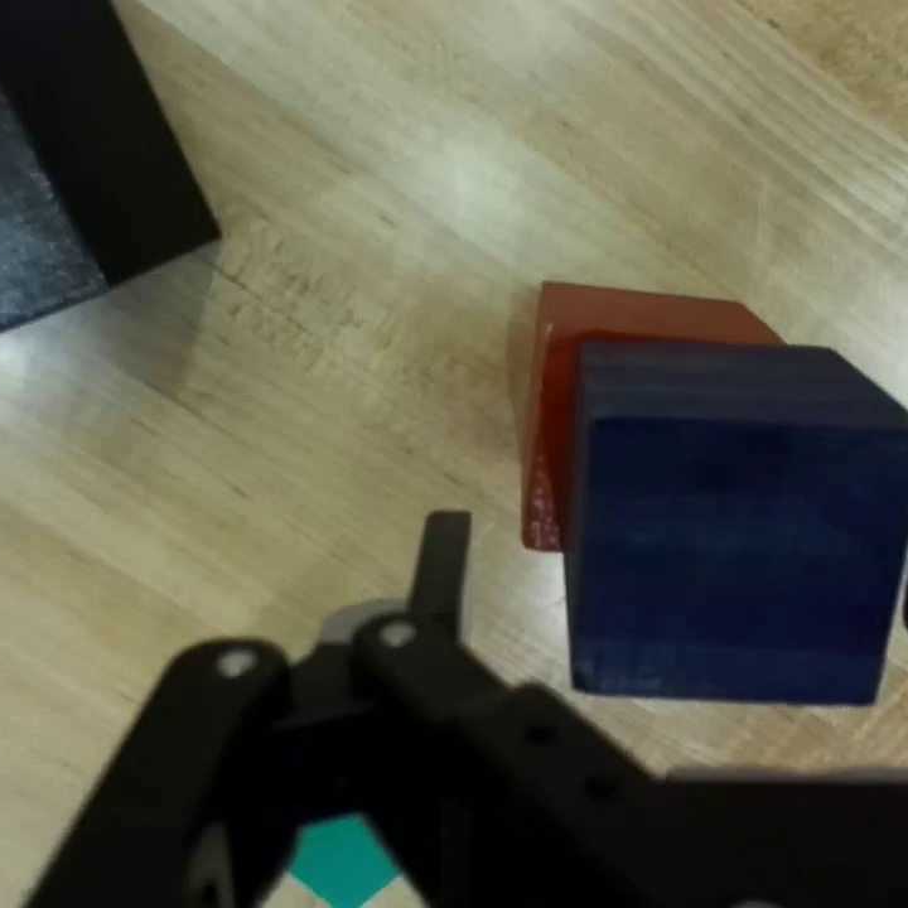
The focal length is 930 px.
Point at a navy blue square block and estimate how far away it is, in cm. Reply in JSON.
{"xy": [752, 455], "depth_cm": 13.7}
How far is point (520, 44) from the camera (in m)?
0.208
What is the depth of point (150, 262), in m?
0.179
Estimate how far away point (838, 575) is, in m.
0.142
